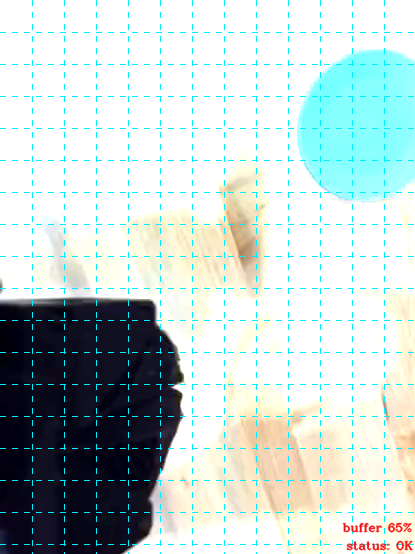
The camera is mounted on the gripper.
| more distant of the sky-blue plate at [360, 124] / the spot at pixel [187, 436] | The spot at pixel [187, 436] |
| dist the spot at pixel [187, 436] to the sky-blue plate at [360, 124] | 32.3 cm |
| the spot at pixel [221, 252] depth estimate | 37.4 cm |
